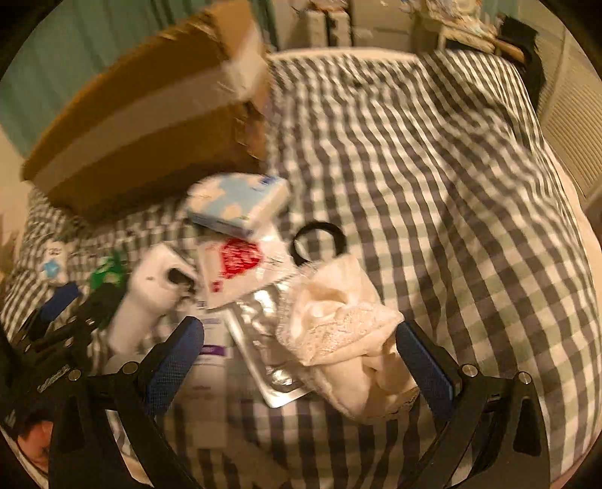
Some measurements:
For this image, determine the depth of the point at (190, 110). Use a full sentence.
Along the camera's viewing axis, the point at (190, 110) is 12.2 centimetres out.
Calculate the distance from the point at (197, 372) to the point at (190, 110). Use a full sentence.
The point at (197, 372) and the point at (190, 110) sit about 17.6 centimetres from each other.
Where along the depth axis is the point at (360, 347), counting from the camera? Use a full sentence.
From the viewpoint of this photo, the point at (360, 347) is 10.0 centimetres away.
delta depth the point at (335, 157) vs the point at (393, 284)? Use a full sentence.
In this image, the point at (335, 157) is behind the point at (393, 284) by roughly 4.5 centimetres.
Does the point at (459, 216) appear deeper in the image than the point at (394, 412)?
yes
